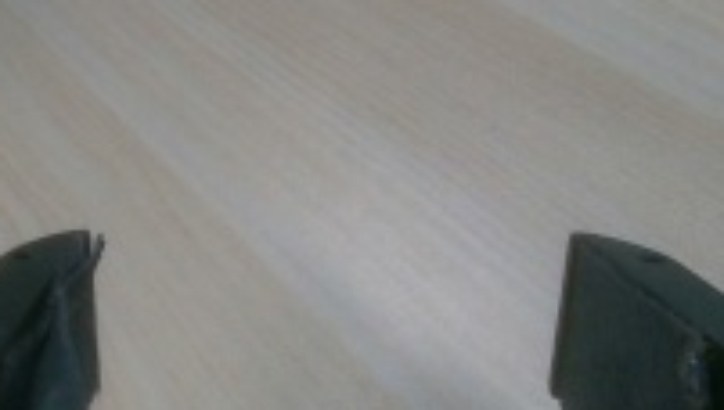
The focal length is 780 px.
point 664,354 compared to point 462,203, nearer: Point 664,354
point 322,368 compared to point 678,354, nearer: Point 678,354
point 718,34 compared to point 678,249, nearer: Point 678,249
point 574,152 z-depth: 6in
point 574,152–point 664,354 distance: 3in
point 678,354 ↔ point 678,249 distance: 3in
